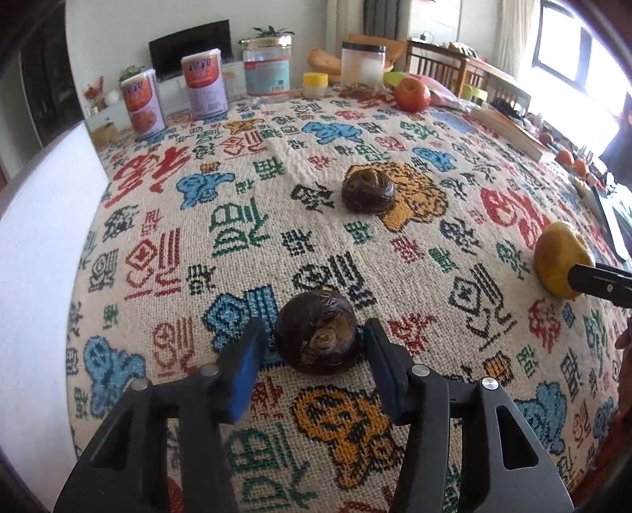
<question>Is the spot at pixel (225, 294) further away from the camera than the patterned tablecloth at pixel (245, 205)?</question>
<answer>no</answer>
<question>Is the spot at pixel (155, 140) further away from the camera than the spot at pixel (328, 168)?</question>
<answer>yes</answer>
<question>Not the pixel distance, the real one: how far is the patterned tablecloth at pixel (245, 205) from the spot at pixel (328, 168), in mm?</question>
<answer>86 mm</answer>
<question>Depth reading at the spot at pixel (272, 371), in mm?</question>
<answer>112 mm</answer>
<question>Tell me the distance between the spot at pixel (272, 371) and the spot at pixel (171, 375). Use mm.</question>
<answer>58 mm</answer>
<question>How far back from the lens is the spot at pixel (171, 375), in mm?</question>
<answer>106 mm</answer>
